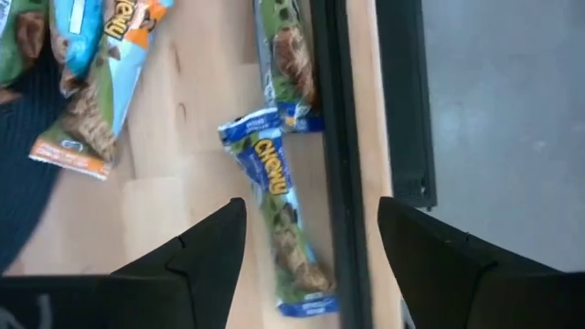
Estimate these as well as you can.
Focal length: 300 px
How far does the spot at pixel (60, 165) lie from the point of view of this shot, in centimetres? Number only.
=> 19.4
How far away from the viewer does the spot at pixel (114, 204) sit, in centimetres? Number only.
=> 19.8
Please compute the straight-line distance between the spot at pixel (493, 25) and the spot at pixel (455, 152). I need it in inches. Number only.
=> 18.0
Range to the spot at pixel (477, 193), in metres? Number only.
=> 1.050
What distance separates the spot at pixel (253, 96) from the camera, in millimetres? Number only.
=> 195
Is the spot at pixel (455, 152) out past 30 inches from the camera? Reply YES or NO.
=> YES
